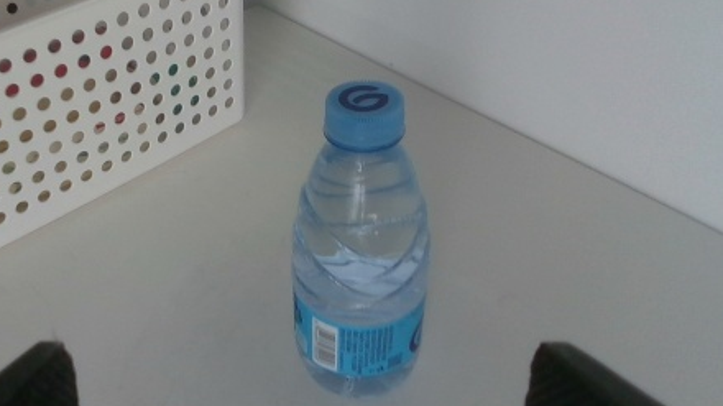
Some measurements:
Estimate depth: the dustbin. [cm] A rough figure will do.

That's 44 cm.

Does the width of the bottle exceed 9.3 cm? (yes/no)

No

